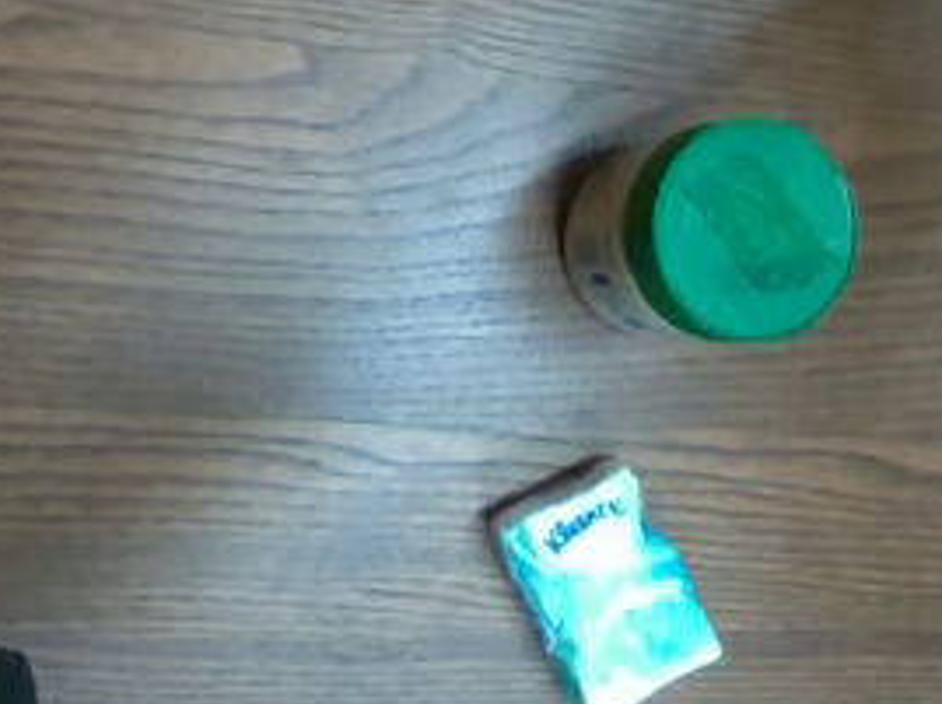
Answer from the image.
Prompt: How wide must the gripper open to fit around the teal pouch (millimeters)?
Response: 50 mm.

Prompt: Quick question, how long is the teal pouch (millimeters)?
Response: 77 mm.

